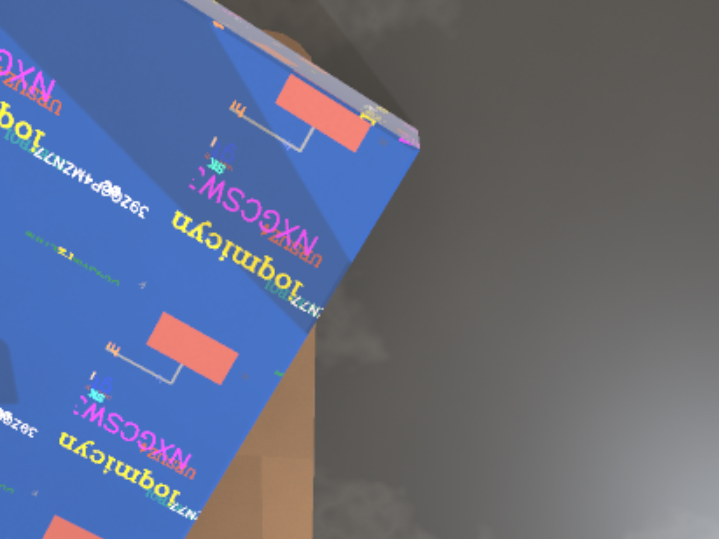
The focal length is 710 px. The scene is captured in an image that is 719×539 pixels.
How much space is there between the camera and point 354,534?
24.0 cm

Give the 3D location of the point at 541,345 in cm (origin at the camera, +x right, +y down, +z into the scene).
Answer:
(5.8, 2.4, 21.9)

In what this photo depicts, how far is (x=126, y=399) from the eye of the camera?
0.145 m

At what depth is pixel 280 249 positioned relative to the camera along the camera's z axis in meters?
0.135

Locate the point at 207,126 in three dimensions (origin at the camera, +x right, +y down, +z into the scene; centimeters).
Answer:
(-2.7, -2.5, 13.1)

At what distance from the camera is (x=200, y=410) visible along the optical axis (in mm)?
144

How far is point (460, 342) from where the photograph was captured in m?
0.221

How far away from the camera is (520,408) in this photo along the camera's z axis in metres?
0.225

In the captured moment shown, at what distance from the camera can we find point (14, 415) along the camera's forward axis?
0.147m

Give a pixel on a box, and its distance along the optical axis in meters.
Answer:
[62,272], 0.139 meters

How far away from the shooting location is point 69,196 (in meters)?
0.136

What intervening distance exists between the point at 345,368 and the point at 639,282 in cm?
9.6
